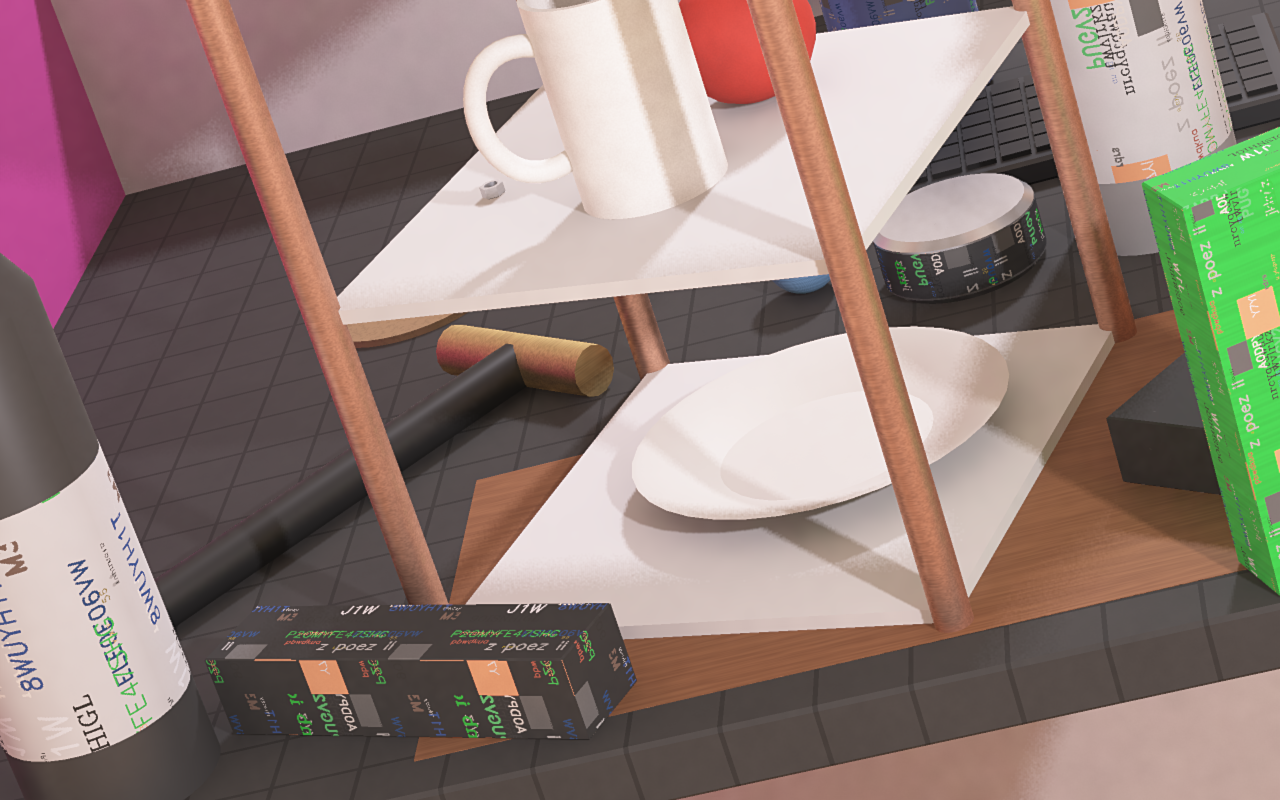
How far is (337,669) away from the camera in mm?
1516

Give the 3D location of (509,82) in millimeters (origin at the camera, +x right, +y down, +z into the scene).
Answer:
(-84, -204, 2255)

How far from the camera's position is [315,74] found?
2.263 m

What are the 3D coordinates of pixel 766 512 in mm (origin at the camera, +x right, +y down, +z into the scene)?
(56, 50, 1558)

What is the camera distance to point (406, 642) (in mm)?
1508

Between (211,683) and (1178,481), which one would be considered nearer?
(1178,481)

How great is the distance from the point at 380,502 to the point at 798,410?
0.764 feet

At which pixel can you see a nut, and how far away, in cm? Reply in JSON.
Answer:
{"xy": [492, 189], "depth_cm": 157.9}

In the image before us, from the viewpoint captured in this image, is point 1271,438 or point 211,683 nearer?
point 1271,438

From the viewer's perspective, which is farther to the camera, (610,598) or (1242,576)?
(610,598)

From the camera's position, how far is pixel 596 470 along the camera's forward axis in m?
1.690

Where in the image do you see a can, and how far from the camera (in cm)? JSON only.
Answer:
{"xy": [960, 239], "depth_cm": 174.4}

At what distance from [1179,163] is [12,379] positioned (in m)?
0.602

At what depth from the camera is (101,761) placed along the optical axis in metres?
1.506

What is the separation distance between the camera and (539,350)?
1798 mm

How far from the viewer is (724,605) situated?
152.6 centimetres

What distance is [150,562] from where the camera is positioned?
1766 millimetres

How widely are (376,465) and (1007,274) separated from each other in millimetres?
381

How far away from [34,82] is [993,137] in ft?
2.091
